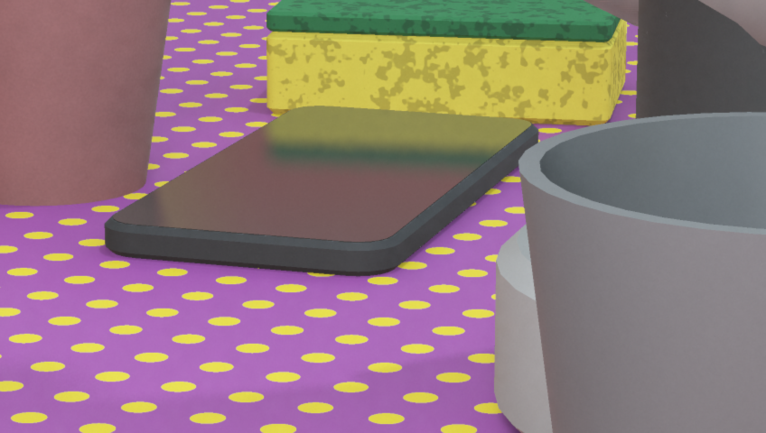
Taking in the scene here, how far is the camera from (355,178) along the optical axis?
744 millimetres

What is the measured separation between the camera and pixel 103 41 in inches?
29.04

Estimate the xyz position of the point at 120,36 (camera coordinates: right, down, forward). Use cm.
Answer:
(-6.6, -4.6, 74.0)

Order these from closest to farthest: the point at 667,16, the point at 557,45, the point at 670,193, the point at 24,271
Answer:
the point at 670,193, the point at 667,16, the point at 24,271, the point at 557,45

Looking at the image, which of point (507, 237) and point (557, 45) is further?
point (557, 45)

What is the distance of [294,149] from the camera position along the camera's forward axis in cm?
77.7

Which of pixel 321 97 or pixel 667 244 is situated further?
pixel 321 97

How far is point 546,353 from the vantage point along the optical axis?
1.349 ft

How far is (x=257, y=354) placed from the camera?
0.618 metres

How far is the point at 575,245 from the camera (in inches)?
15.42

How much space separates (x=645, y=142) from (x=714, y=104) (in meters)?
0.098

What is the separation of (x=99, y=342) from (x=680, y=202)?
0.213 meters

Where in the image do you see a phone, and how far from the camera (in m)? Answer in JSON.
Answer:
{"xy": [324, 191], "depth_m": 0.729}

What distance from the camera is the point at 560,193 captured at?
39.5 centimetres

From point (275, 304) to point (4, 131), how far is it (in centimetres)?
11.8

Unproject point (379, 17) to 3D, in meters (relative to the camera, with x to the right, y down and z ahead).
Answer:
(-0.001, -0.058, 0.849)

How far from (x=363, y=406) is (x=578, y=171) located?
162mm

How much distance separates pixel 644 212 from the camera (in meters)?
0.442
